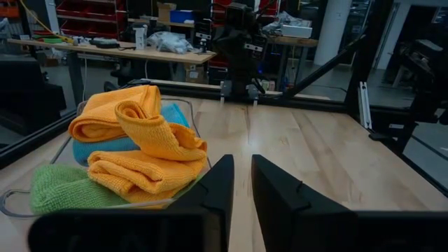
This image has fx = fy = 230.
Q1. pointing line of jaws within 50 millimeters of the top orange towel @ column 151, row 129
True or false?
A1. False

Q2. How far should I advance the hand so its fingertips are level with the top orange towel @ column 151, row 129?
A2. 9.9 centimeters

